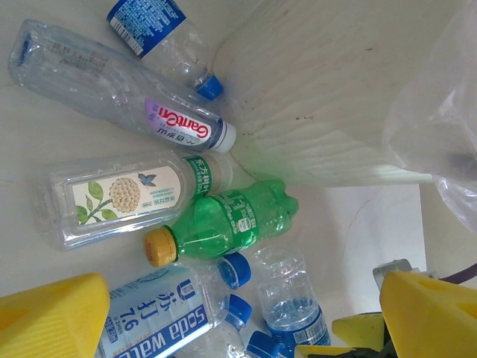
- measured distance the blue Pepsi label at (143, 22) to the green bottle at (220, 224): 17.9 cm
- larger camera distance the blue Pepsi label at (143, 22) or the blue cap at (211, 89): The blue cap
- the green bottle physical width: 5.3 cm
